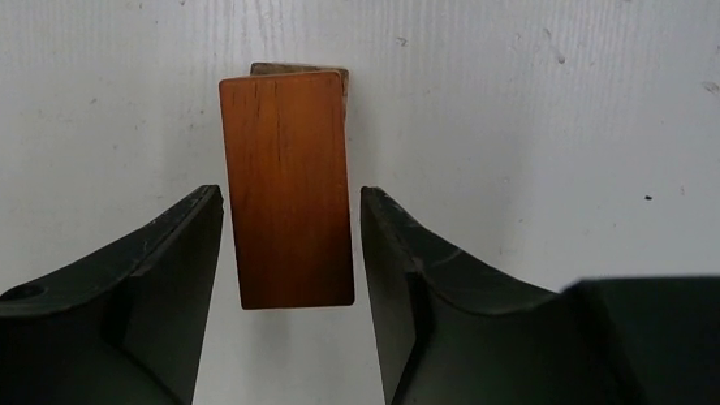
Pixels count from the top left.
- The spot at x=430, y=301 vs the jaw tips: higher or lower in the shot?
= lower
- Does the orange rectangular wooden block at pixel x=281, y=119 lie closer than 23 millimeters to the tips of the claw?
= no
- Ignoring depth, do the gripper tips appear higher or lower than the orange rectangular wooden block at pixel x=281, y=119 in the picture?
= lower
